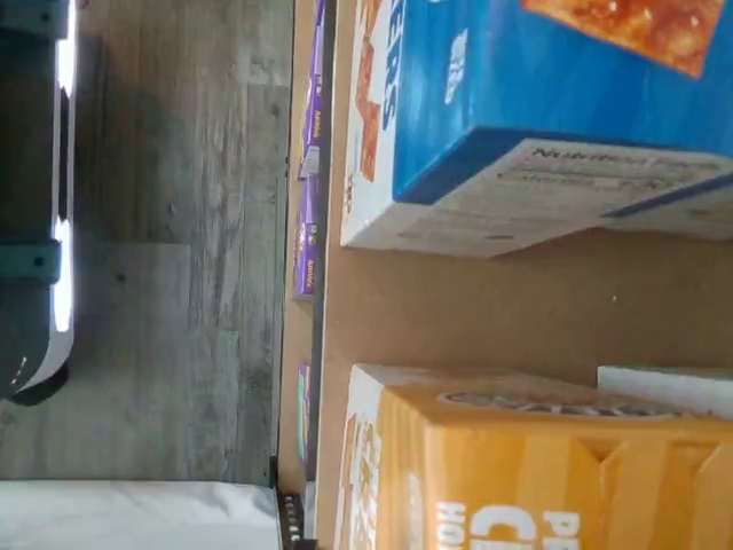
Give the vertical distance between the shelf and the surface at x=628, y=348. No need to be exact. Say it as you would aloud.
Zero inches
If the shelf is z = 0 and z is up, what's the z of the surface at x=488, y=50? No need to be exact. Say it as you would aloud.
Eight inches
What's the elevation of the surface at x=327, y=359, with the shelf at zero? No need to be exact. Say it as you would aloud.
Zero inches
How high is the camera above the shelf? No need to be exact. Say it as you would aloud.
Thirteen inches
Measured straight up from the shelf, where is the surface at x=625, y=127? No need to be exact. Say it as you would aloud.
Eight inches
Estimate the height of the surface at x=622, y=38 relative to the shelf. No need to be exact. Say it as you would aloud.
Nine inches
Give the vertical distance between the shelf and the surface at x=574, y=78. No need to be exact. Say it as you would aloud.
Eight inches
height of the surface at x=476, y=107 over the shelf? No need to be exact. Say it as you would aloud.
Eight inches
